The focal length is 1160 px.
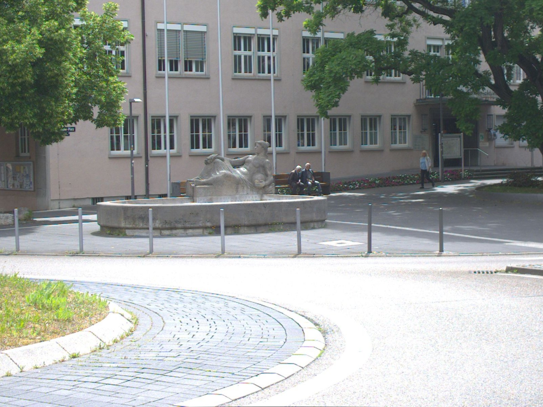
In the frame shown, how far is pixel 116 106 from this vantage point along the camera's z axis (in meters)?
36.8

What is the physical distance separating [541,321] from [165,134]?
1411 inches

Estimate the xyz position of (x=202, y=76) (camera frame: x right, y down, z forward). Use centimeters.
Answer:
(-286, -527, 4846)

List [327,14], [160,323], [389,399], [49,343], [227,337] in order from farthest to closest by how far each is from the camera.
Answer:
[327,14]
[160,323]
[227,337]
[49,343]
[389,399]

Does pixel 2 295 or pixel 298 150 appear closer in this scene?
pixel 2 295

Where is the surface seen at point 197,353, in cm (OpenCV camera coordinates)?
(-66, 132, 1028)

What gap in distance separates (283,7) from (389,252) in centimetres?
2083

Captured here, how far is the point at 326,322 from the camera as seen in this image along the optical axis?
13.0 meters

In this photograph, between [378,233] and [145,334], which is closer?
[145,334]

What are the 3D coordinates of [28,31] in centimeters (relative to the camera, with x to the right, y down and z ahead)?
(-664, -467, 3175)

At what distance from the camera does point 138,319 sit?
489 inches

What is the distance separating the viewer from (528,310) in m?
14.1

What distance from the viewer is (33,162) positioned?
154ft

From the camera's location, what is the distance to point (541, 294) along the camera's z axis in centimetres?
1593

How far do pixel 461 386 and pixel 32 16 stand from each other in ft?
88.8

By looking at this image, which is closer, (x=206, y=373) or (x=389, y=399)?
(x=389, y=399)

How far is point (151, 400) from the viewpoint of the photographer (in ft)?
27.0

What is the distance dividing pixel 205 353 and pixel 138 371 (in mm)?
1137

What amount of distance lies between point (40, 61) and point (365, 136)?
984 inches

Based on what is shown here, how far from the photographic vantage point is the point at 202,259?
23.6 meters

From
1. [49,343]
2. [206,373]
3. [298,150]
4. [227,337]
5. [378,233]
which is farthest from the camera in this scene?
[298,150]

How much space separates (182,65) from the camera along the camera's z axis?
52.3 meters

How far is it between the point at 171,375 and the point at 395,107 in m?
46.8
